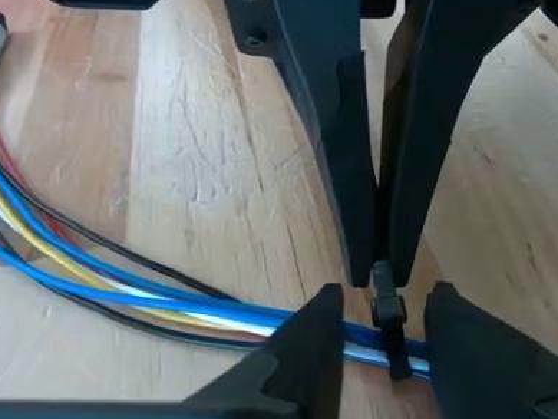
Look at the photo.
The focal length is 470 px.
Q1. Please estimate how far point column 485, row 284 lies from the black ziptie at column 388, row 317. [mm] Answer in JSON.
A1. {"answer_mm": 37}

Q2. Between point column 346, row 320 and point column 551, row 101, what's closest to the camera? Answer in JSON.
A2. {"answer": "point column 346, row 320"}

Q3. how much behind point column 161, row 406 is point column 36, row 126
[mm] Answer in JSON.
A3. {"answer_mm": 158}

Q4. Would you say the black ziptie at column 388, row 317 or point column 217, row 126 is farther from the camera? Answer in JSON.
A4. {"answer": "point column 217, row 126"}

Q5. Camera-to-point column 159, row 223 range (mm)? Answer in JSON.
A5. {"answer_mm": 151}

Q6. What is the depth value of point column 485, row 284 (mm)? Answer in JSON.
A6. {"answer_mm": 120}

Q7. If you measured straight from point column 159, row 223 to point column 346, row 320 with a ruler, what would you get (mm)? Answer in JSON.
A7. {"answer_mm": 68}

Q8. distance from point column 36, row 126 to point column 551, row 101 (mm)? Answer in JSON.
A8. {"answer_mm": 200}

